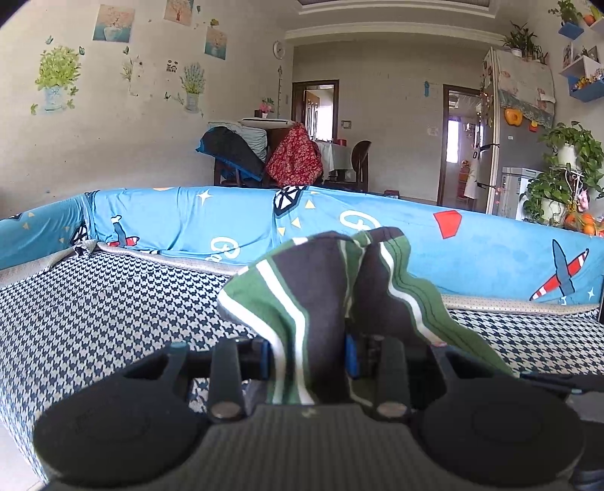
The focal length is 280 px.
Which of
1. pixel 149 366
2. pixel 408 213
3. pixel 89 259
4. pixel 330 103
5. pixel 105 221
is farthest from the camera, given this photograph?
pixel 330 103

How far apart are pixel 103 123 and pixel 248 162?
3.737ft

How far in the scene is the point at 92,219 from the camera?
0.716 meters

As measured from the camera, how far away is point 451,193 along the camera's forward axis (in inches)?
158.13

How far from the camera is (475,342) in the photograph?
0.469 feet

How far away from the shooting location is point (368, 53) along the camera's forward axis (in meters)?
3.557

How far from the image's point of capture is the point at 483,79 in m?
1.826

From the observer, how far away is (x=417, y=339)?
162 millimetres

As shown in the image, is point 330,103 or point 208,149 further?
point 330,103

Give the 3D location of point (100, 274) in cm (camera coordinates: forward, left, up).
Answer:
(54.3, 50.4, -3.3)

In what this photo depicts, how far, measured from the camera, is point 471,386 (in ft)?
0.202

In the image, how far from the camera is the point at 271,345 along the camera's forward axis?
0.114 m

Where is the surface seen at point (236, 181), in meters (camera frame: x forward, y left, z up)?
(2.188, 0.592, 0.643)

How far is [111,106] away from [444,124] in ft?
14.056

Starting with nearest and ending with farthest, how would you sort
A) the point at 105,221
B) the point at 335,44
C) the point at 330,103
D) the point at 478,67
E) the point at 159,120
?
1. the point at 105,221
2. the point at 159,120
3. the point at 478,67
4. the point at 335,44
5. the point at 330,103

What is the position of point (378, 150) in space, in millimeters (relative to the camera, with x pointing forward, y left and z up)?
(4134, -1103, 1738)

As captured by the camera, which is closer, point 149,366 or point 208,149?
point 149,366

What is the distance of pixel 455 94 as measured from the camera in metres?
3.432

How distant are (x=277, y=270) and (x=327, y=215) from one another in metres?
0.442

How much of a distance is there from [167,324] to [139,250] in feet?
1.155

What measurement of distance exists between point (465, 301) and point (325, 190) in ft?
1.189

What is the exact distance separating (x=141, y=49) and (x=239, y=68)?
4.070 feet

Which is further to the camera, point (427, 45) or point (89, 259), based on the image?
point (427, 45)
